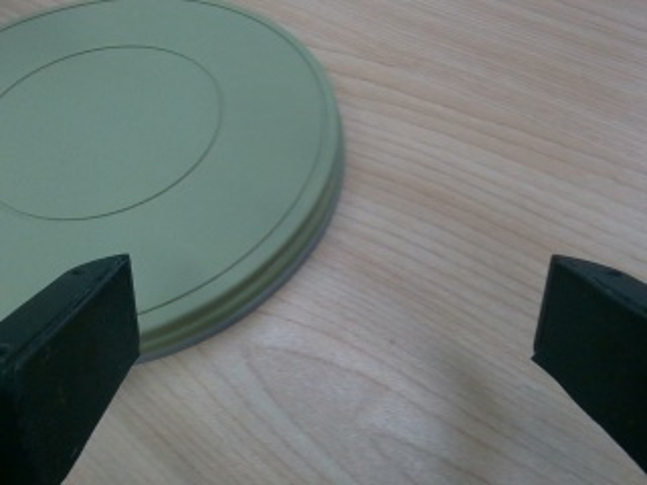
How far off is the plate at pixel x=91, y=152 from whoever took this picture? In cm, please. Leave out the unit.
14.1
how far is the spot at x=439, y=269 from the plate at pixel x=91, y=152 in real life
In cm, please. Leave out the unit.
11.8
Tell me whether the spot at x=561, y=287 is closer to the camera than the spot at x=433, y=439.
Yes
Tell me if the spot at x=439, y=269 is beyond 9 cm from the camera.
Yes
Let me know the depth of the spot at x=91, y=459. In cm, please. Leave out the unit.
10.6
